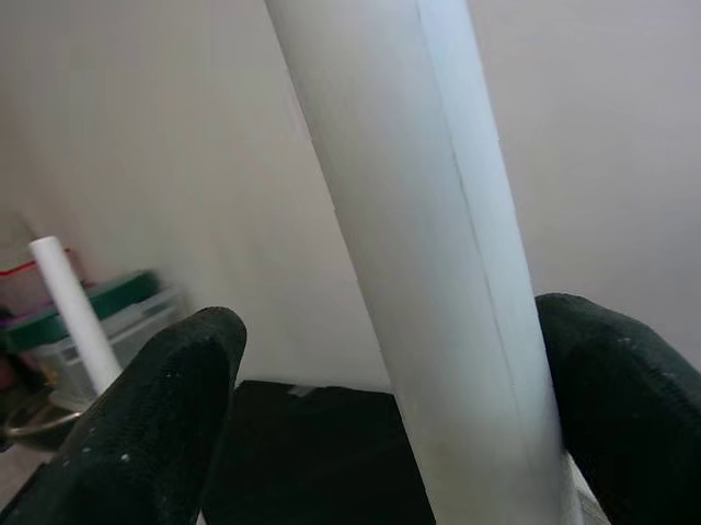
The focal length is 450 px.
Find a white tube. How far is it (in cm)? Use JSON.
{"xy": [402, 130], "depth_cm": 6.1}
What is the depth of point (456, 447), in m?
0.073
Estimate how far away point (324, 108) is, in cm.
6.5
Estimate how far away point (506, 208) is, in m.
0.069
